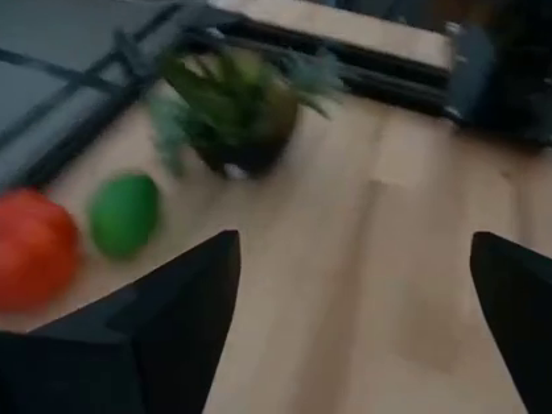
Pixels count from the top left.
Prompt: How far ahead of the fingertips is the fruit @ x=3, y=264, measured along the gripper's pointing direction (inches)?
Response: Ignoring sideways offset, the fruit @ x=3, y=264 is ahead of the fingertips along the approach axis by 4.7in.

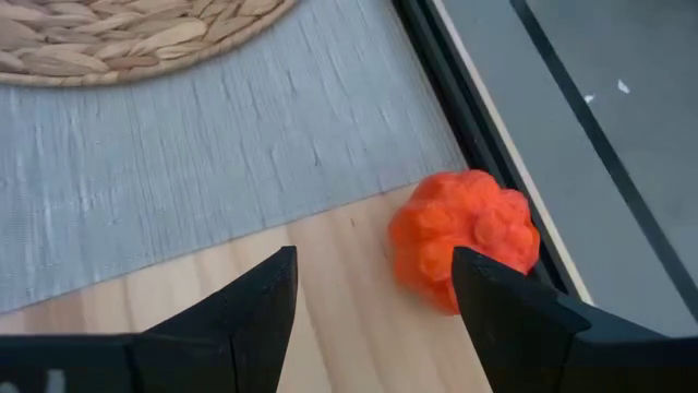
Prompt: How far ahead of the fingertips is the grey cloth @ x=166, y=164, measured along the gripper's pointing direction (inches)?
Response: Ignoring sideways offset, the grey cloth @ x=166, y=164 is ahead of the fingertips along the approach axis by 4.6in.

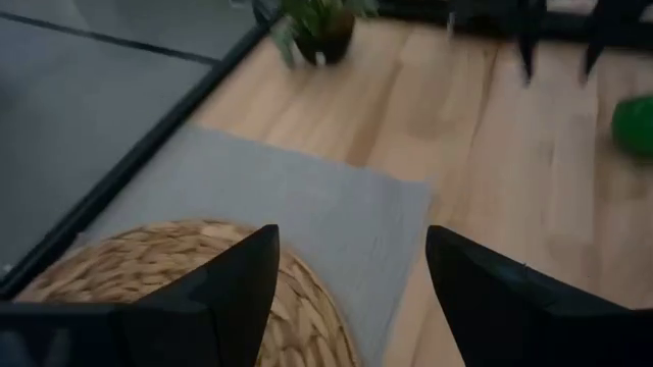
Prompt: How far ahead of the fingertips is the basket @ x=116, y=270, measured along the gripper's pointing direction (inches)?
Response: Ignoring sideways offset, the basket @ x=116, y=270 is ahead of the fingertips along the approach axis by 7.5in.

